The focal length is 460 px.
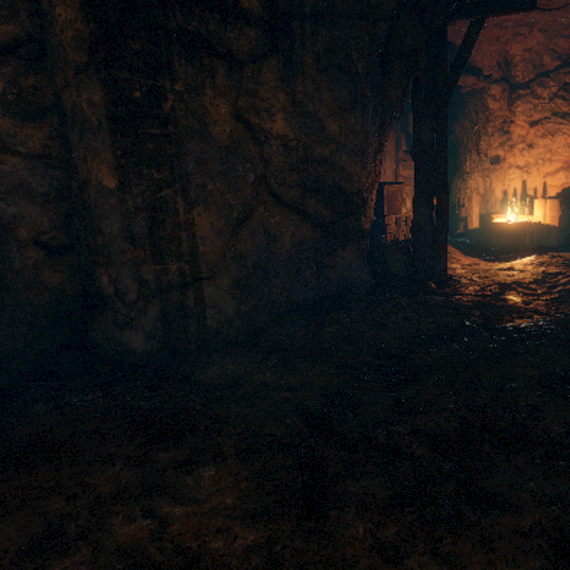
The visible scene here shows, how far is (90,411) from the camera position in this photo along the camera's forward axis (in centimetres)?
395

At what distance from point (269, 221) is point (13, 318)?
10.3ft

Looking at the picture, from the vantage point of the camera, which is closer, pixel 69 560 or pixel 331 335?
pixel 69 560

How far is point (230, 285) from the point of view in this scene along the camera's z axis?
17.5 ft

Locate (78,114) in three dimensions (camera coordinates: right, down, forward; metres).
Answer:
(-2.06, -1.73, 4.93)

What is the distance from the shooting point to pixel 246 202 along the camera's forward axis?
5.74m

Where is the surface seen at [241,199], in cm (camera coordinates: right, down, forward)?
(-49, -104, 568)

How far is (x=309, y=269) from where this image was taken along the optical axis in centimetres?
685

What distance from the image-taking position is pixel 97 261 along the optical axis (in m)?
5.25

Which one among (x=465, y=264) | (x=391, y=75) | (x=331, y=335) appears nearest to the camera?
(x=331, y=335)

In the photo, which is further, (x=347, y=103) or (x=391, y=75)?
(x=391, y=75)

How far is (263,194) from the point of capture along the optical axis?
598cm

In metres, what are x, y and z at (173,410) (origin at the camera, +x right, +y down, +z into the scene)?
(-0.88, 1.02, 3.94)

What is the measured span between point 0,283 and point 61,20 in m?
2.95

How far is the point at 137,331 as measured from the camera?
5272 mm

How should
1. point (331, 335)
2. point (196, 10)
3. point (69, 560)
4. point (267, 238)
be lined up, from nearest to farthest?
point (69, 560) < point (196, 10) < point (331, 335) < point (267, 238)

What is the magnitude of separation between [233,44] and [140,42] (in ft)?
3.18

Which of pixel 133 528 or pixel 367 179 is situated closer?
pixel 133 528

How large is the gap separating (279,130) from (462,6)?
3.45 m

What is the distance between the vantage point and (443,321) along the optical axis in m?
5.63

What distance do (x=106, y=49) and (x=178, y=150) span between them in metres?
1.10

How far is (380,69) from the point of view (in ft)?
21.8

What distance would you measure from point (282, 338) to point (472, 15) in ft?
17.8
